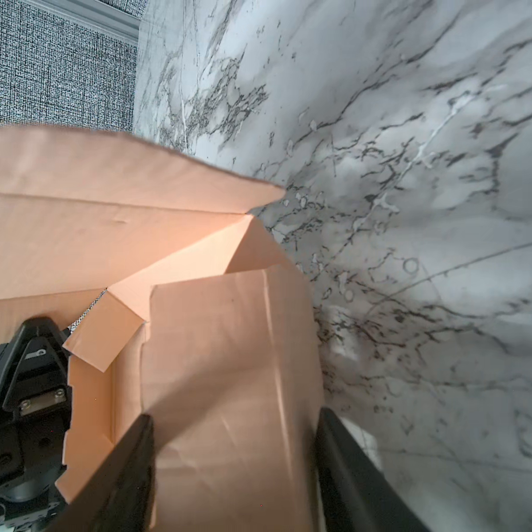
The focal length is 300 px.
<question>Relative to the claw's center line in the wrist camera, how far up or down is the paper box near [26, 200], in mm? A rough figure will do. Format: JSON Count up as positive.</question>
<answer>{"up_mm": 68}</answer>
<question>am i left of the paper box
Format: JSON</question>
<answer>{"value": false}</answer>
